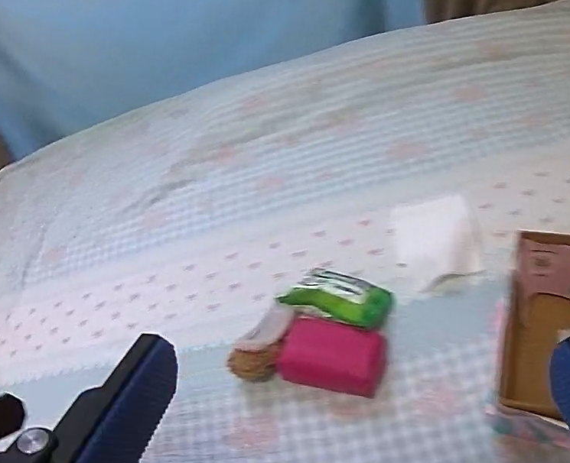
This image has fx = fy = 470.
Along the camera's viewing axis, the white cloth at (434, 239) is 0.535 metres out.
The distance separating the surface at (40, 214) and the magenta pouch at (330, 359) is roughly 0.653 metres.
Seen from the camera, the magenta pouch at (330, 359) lies at a depth of 0.447 metres.
From the lens, the surface at (470, 79) is about 0.683 metres away.
Going straight from the green packet at (339, 297) to the surface at (470, 79) covers 0.441 metres.
Measured from the camera, the pink-and-blue cardboard box at (534, 276) is 0.429 metres away.
A string stretched from the white cloth at (434, 239) to the pink-and-blue cardboard box at (534, 276) would measure 0.136 metres.
From the lens, the green packet at (339, 297) is about 0.480 metres away.
